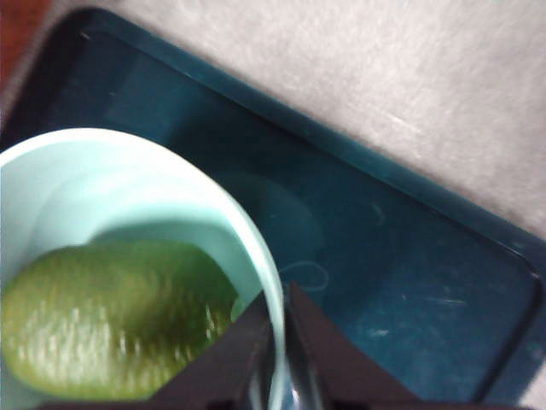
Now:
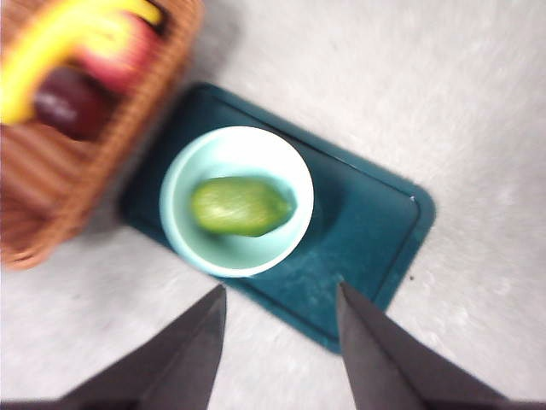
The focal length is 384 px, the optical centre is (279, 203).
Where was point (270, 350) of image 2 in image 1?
out of view
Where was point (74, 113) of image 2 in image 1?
out of view
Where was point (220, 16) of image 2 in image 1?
out of view
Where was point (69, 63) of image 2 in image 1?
out of view
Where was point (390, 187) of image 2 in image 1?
[473, 234]
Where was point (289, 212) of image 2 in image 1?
hidden
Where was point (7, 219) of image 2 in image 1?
out of view
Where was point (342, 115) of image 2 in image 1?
[373, 73]
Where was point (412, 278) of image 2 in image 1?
out of view
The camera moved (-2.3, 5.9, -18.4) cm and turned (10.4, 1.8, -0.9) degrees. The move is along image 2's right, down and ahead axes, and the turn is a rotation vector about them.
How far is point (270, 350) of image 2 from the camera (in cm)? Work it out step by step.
Match in image 1: out of view, so can't triangulate
Depth ~ 33.5 cm
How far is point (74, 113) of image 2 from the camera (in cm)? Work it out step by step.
Match in image 1: out of view, so can't triangulate
Depth ~ 34.7 cm
